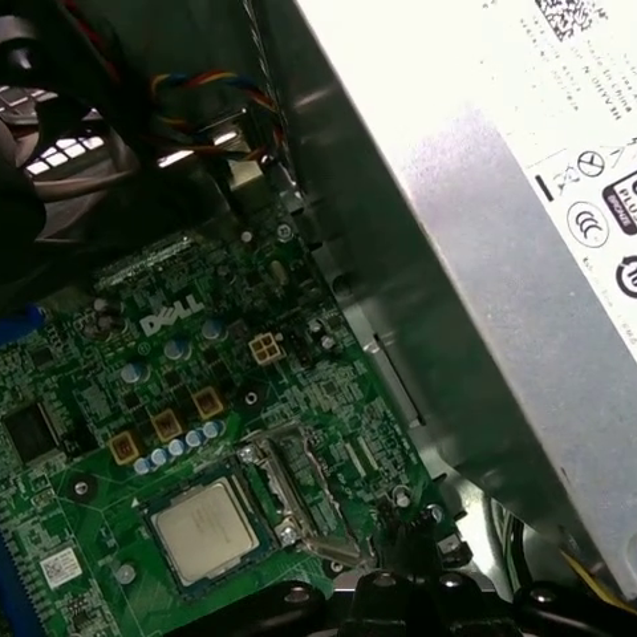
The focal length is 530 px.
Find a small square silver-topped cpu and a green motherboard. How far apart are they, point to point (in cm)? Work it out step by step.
Small square silver-topped cpu: pixel (206, 534), depth ≈ 20.2 cm
Green motherboard: pixel (187, 445), depth ≈ 20.8 cm
Difference in the image plane ≈ 3.4 cm
Depth difference = 20.8 − 20.2 = 0.6 cm
Distance = √(difference in the image plane² + depth difference²) = √(3.4² + 0.6²) = 3.5 cm
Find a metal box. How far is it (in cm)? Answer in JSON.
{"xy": [530, 388], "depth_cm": 7.9}
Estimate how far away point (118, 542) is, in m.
0.205
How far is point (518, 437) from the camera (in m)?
0.089
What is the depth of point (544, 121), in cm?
8.4
